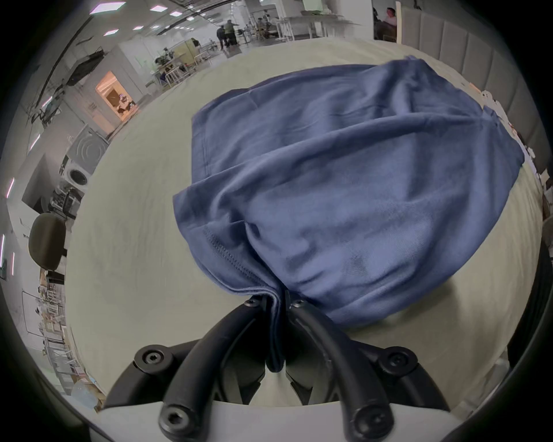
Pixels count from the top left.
Prompt: Depth check: which is nearer the camera, the spot at pixel (x=289, y=201) or the spot at pixel (x=383, y=249)?
Response: The spot at pixel (x=383, y=249) is closest.

Prompt: Depth reading at the spot at pixel (x=306, y=144)?
Response: 11.0cm.

Prompt: i need the depth for the spot at pixel (x=308, y=222)
Response: I'd say 10.0cm.

Prompt: What is the depth value of the spot at pixel (x=362, y=303)?
Response: It's 8.2cm away.

Prompt: Camera-to-spot at pixel (x=183, y=226) range?
Response: Close to 12.2cm.

Prompt: What is the distance between the camera and the spot at pixel (x=356, y=176)?
Response: It's about 10.3cm away.

